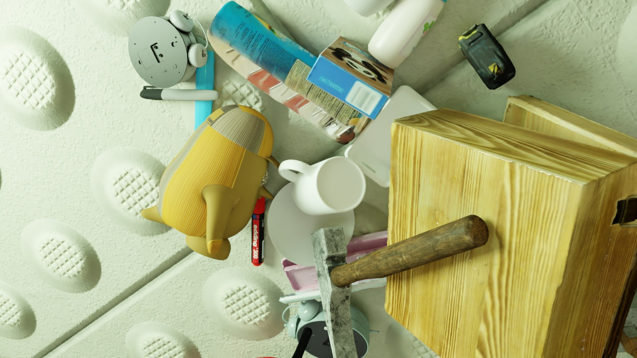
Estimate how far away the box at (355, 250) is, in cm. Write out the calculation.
Opposite edges: (281, 264), (387, 240)
True size across the line of sight ≈ 16.8 cm
Size in the image = √((387 − 281)² + (264 − 240)²) = 109 px
Focal length ≈ 460 px
Depth = focal length × true size / size in the image = 460 × 16.8 / 109 = 70.9 cm
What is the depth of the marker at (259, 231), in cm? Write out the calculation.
Opposite edges: (259, 198), (257, 266)
True size across the line of sight ≈ 11.1 cm
Size in the image = √((259 − 257)² + (266 − 198)²) = 68 px
Depth = focal length × true size / size in the image = 460 × 11.1 / 68 = 75.1 cm
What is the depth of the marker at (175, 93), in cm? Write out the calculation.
Opposite edges: (140, 92), (218, 97)
True size across the line of sight ≈ 11.3 cm
Size in the image = √((218 − 140)² + (97 − 92)²) = 78 px
Depth = focal length × true size / size in the image = 460 × 11.3 / 78 = 66.6 cm
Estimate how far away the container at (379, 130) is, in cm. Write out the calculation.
Opposite edges: (424, 98), (364, 174)
True size across the line of sight ≈ 13.1 cm
Size in the image = √((424 − 364)² + (174 − 98)²) = 97 px
Depth = focal length × true size / size in the image = 460 × 13.1 / 97 = 62.1 cm
